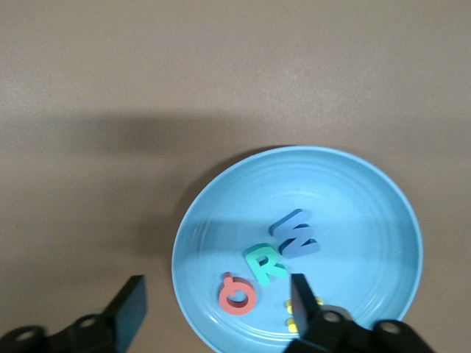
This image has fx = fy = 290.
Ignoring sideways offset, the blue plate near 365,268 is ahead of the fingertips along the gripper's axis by 8 centimetres.
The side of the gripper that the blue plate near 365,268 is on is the right.
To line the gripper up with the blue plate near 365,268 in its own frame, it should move 12 centimetres right and 3 centimetres down.
